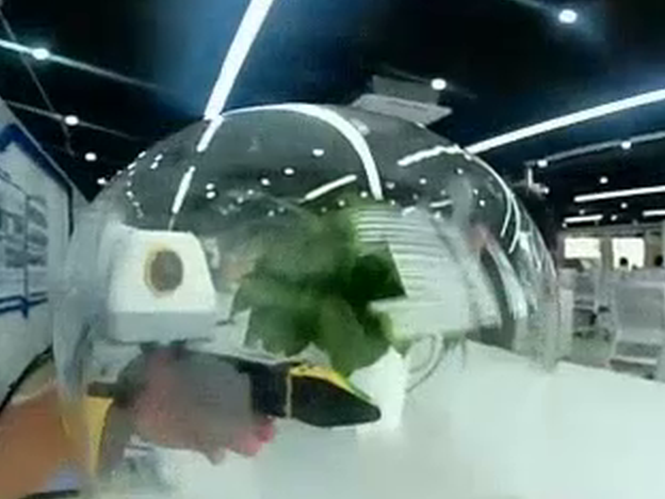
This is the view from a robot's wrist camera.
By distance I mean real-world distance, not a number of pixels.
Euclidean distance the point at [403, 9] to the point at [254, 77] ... 5.0 feet
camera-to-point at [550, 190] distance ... 17.7 feet
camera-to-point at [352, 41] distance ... 10.6 feet
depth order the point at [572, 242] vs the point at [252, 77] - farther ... The point at [572, 242]
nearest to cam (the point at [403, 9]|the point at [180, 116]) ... The point at [403, 9]
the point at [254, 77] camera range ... 12.3 feet
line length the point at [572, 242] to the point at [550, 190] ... 2.4 feet
